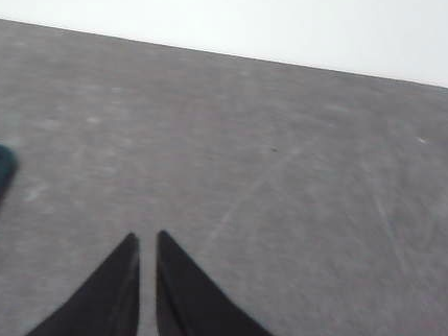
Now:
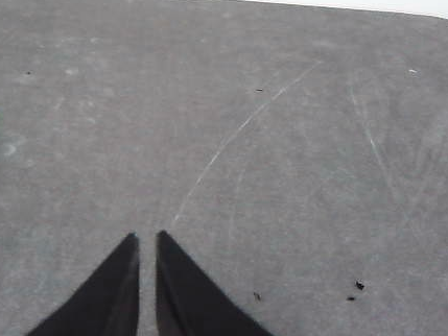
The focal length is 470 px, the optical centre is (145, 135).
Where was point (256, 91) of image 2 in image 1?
[270, 151]
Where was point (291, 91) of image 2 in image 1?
[304, 153]
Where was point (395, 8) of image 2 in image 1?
[407, 76]
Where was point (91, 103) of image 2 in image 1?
[110, 153]
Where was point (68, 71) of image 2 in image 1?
[90, 119]
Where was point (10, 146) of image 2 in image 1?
[32, 191]
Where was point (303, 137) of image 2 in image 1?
[314, 201]
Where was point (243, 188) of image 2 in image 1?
[255, 249]
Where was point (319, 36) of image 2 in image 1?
[332, 99]
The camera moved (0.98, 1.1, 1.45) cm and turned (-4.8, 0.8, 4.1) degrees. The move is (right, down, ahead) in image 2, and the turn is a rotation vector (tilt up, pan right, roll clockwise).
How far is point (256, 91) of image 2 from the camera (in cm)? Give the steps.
Same point in image 1: (270, 151)
Lens distortion: small
With the camera's turn undone = (270, 151) rotated by (4.8, -0.8, -4.1) degrees = (263, 103)
Disparity in y = 103 - 91 = 12 px
Pixels from centre = 103 - 135 = -32 px
Depth = (focal length * move down - pixels from centre * move ahead) / disparity = (470 * 1.1 - (-32) * 1.45) / 12 = (517 - (-46.4)) / 12 = 563.4 / 12 = 46.9 cm
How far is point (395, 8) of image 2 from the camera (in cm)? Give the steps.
Same point in image 1: (407, 76)
Lens distortion: small
With the camera's turn undone = (407, 76) rotated by (4.8, -0.8, -4.1) degrees = (396, 17)
Disparity in y = 17 - 8 = 9 px, too small to triangulate
Depth ≈ 70.5 cm
